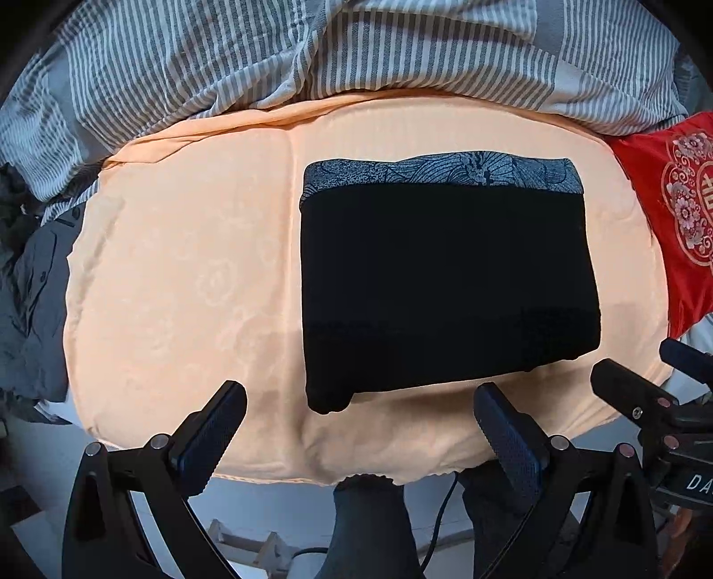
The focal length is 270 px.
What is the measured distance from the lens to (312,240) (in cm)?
20.2

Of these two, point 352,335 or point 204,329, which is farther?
point 204,329

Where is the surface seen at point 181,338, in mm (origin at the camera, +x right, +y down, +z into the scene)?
(-194, 36, 261)

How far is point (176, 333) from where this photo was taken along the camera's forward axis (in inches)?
10.31

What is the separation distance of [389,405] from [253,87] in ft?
1.425

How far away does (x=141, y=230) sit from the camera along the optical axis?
0.923ft

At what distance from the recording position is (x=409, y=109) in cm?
31.1

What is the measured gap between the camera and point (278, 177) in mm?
299

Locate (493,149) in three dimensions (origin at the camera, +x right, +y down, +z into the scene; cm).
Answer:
(18.4, -21.0, 29.4)

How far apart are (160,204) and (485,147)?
0.446m

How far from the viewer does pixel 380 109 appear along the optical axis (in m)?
0.313

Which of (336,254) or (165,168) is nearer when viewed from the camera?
(336,254)

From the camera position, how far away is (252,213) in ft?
0.940

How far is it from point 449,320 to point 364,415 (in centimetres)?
11.1

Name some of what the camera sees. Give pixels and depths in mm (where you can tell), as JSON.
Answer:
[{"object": "black pants", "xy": [446, 285], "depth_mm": 185}, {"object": "grey striped duvet", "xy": [357, 53]}, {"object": "peach blanket", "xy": [187, 275], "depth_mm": 272}]

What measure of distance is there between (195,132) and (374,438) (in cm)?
47.4

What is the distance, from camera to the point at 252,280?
0.274 meters
